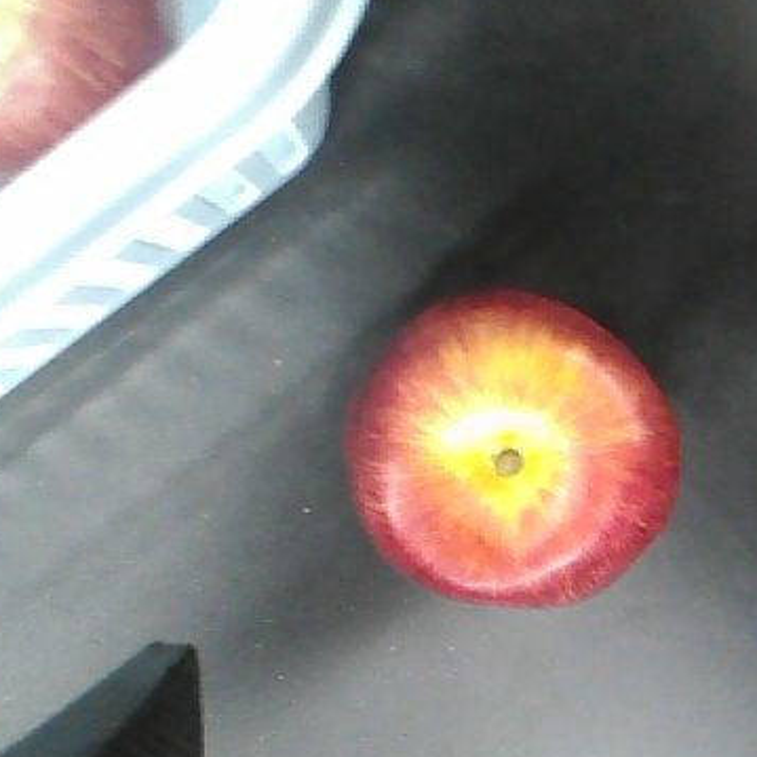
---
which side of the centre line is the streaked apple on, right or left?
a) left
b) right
b

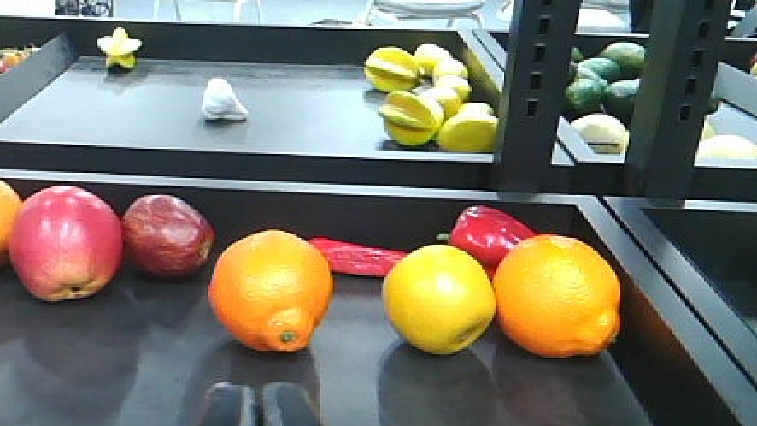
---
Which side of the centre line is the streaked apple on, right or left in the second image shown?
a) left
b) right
a

